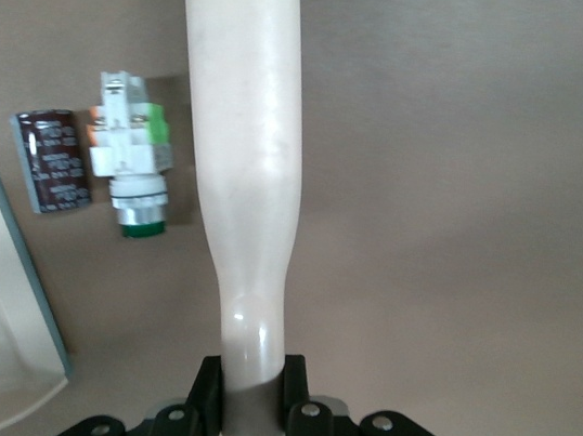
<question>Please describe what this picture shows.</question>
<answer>A glossy, whitish, tapered rod extends from a black mount over a plain brownish-grey surface, with a dark brown cylinder, a white component with green and orange parts, and the edge of a pale container on the left.</answer>
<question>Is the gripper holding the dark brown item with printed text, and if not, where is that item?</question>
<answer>No; it is on the surface.</answer>
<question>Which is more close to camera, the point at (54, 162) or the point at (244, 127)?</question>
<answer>the point at (244, 127)</answer>
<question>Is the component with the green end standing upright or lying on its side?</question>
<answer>It is lying on its side.</answer>
